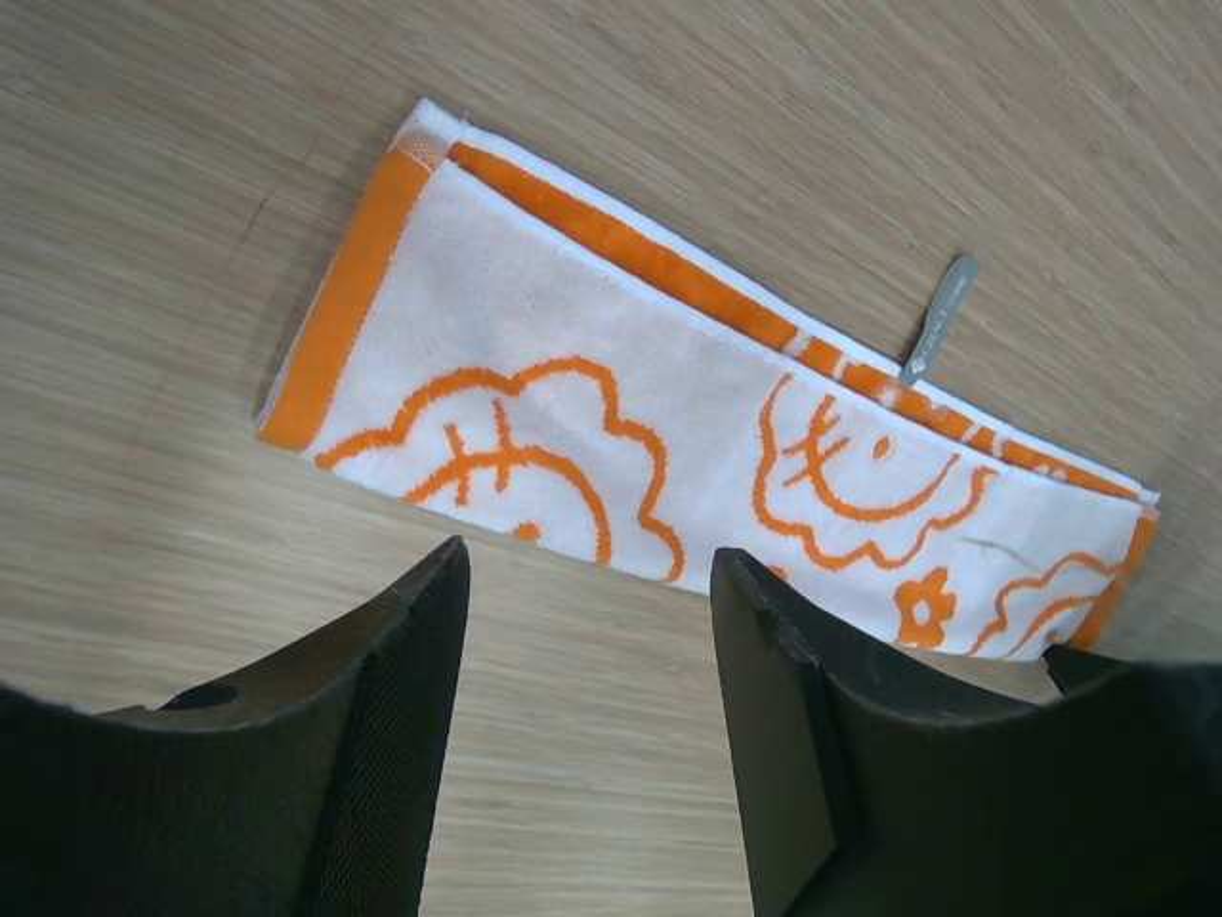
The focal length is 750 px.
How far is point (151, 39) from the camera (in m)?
0.205
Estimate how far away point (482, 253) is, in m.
0.256
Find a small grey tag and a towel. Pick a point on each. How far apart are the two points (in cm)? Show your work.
Small grey tag: pixel (957, 281), depth ≈ 34.2 cm
Towel: pixel (520, 362), depth ≈ 27.9 cm
Difference in the image plane ≈ 19.8 cm
Depth difference = 34.2 - 27.9 = 6.3 cm
Distance = √(difference in the image plane² + depth difference²) = √(19.8² + 6.3²) = 20.8 cm
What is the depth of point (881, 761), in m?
0.062
